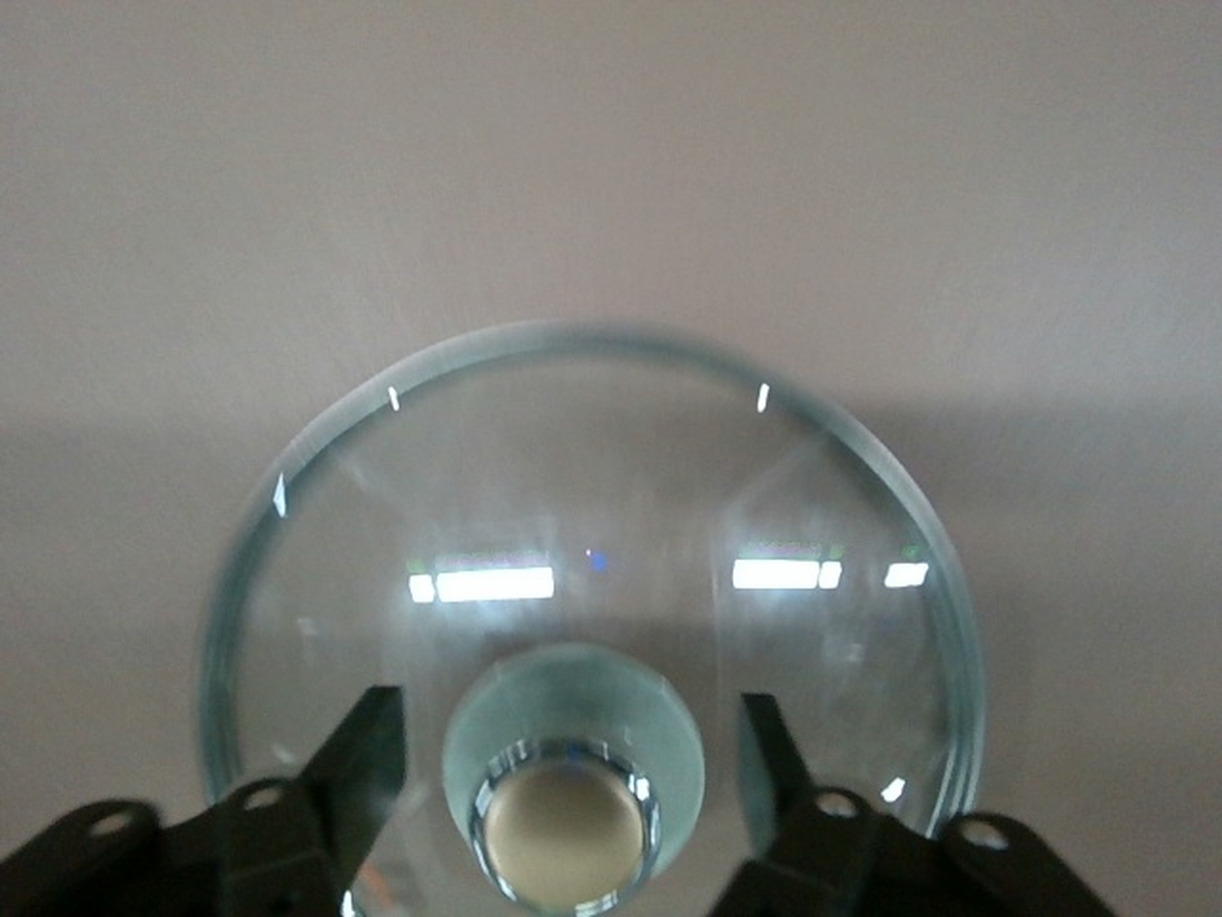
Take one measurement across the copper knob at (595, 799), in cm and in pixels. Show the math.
Real size ≈ 5.7 cm
Edge pixels: (486, 674), (657, 871)
Size in the image = sqrt((657 - 486)^2 + (871 - 674)^2) = 261 px
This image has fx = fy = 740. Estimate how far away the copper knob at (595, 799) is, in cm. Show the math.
Distance = focal length * real size / size in the image = 740 * 5.7 / 261 = 16.2 cm
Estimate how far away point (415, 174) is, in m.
0.219
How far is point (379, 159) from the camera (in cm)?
21.9
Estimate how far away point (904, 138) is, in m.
0.217
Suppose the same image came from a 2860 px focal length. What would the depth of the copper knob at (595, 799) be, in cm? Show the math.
Distance = focal length * real size / size in the image = 2860 * 5.7 / 261 = 62.5 cm
